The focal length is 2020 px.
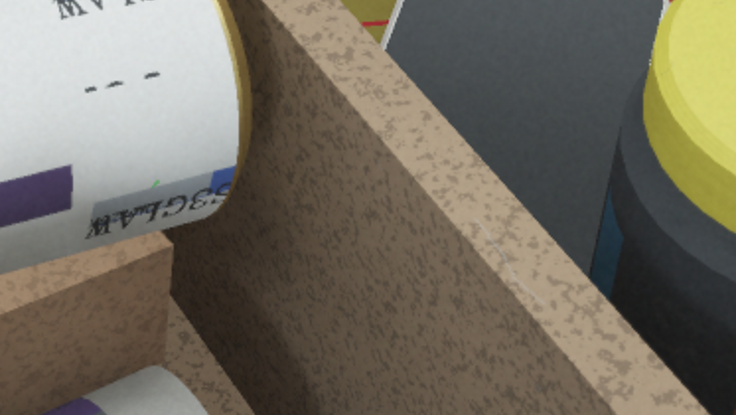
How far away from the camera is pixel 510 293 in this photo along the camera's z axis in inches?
12.08

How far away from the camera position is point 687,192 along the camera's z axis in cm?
31.0

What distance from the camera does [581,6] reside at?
51.7cm

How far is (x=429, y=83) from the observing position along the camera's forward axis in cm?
49.4

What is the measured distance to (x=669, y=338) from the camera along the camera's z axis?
1.073ft

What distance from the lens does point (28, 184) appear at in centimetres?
31.6
